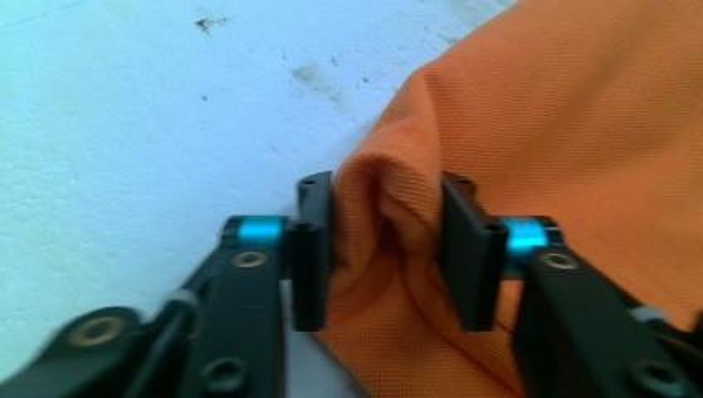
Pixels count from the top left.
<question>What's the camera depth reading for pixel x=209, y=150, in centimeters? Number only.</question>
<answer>12.3</answer>
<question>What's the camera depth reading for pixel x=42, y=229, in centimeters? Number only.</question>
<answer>10.1</answer>
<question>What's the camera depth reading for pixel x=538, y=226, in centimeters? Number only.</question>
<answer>8.0</answer>
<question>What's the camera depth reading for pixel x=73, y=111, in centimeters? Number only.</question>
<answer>12.2</answer>
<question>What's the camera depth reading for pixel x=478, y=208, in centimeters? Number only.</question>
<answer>8.0</answer>
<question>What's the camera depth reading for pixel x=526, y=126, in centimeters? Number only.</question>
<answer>11.0</answer>
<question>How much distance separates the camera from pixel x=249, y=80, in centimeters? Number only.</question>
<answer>14.2</answer>
